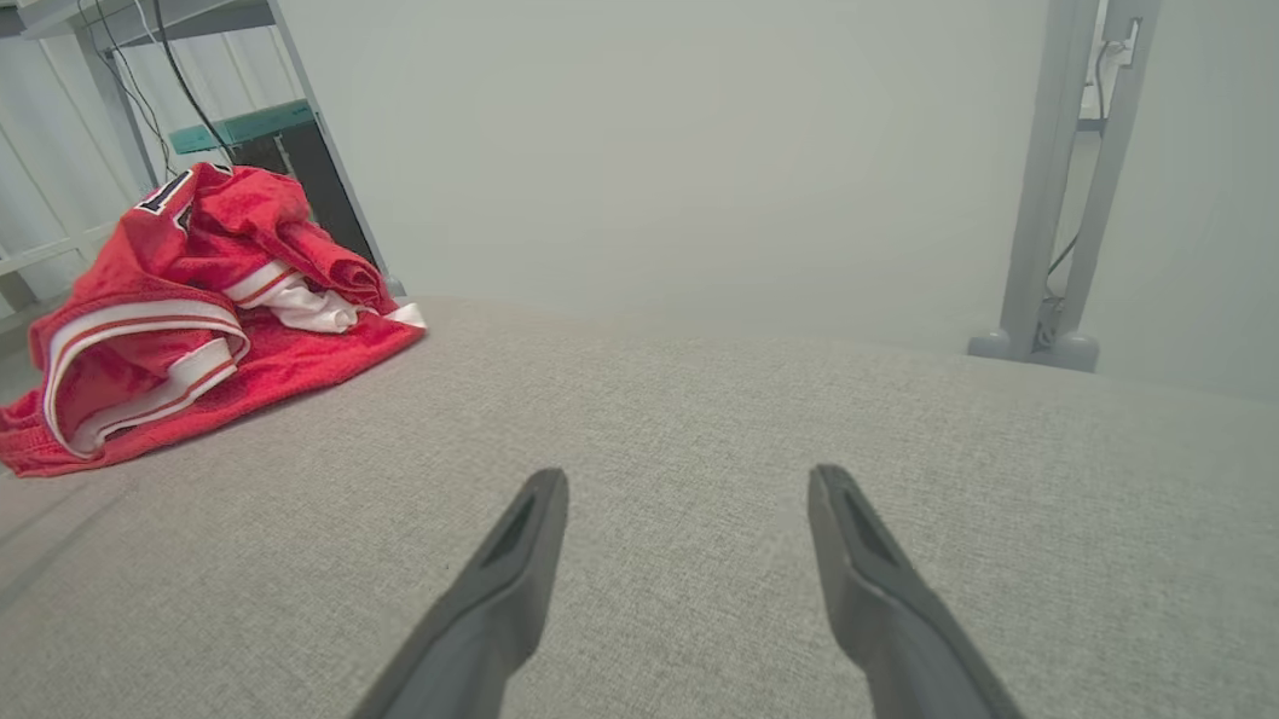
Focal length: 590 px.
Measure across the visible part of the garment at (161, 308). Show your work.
Physical span ~ 12.4 cm
Edges: (118, 222), (219, 424)
Span in the image = sqrt((219 - 118)**2 + (424 - 222)**2) = 226 px
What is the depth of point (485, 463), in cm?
28.4
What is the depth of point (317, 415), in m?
0.355
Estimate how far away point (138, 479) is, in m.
0.331
